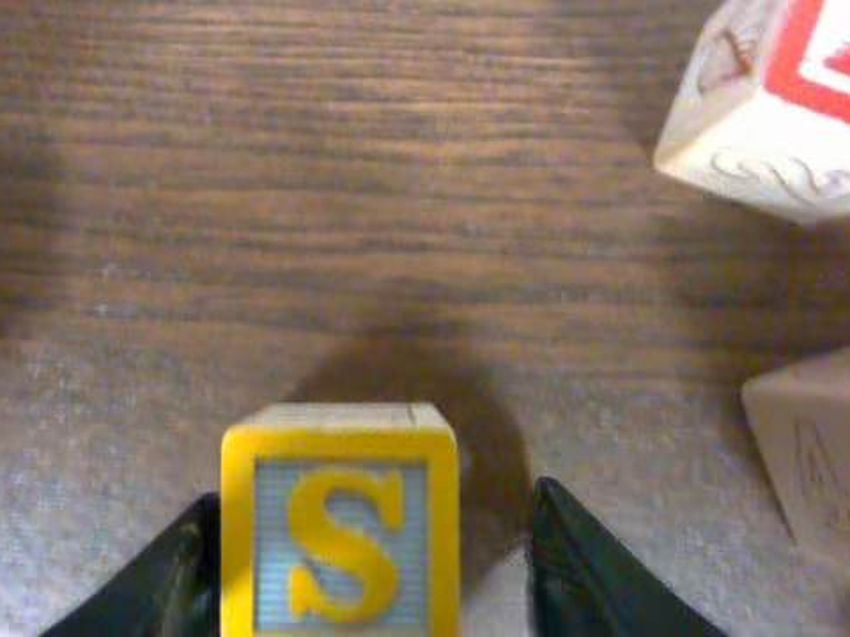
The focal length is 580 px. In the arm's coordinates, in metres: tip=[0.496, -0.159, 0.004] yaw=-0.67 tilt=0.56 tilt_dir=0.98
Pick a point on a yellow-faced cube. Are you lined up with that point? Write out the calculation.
Yellow-faced cube: at (337, 469)
Where the gripper would land: (357, 522)
Error right in the image: about -0.001 m
Error up in the image: about 0.012 m
Image right, in the arm's axes = (cos(yaw), sin(yaw)) = (cos(-0.67), sin(-0.67)) = (0.784, -0.621)
Image up, in the arm's axes = (-sin(yaw), cos(yaw)) = (0.621, 0.784)
Move = error right * image right + error up * image up = -0.001 * (0.784, -0.621) + 0.012 * (0.621, 0.784) = (0.007, 0.010) m
New position = tip + move = (0.496, -0.159) + (0.007, 0.010) = (0.503, -0.149) m
Distance to move = sqrt(0.007^2 + 0.010^2) = 0.012 m
Lined up (within 0.02 m)? 0.012 < 0.02, so yes
